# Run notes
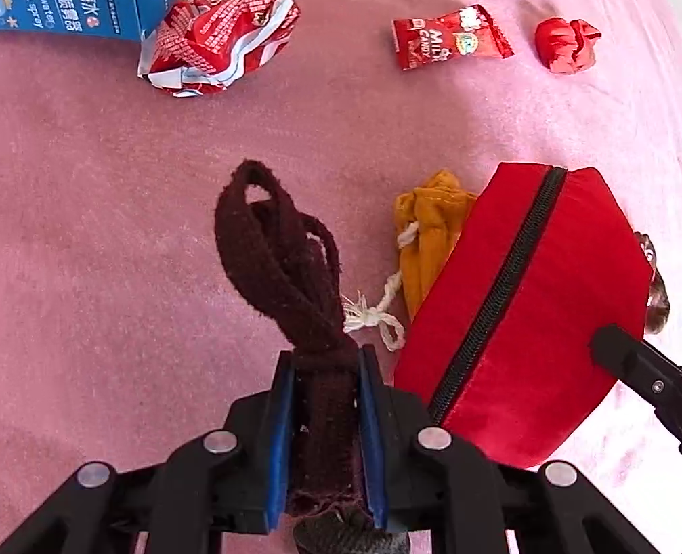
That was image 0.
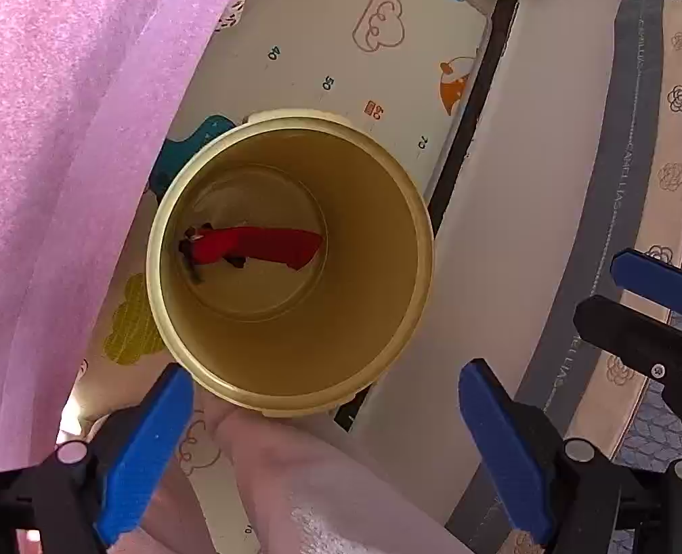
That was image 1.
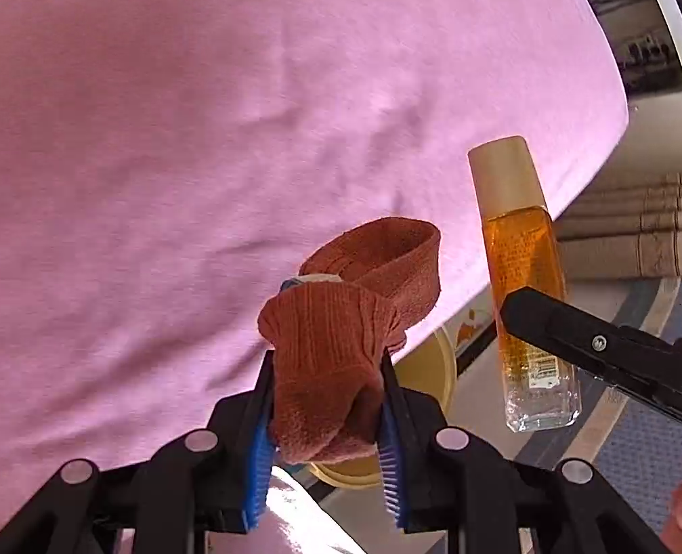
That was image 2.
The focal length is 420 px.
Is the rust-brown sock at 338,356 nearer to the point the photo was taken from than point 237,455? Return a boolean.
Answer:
False
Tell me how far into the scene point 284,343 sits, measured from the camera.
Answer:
10.5 centimeters
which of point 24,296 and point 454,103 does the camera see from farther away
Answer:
Point 454,103
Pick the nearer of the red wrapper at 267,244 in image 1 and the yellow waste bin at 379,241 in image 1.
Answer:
The yellow waste bin
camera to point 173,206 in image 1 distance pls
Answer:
33.9 centimeters
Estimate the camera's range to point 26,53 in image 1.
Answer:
8.7 centimeters
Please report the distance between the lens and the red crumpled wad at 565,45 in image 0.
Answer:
28.6 centimeters
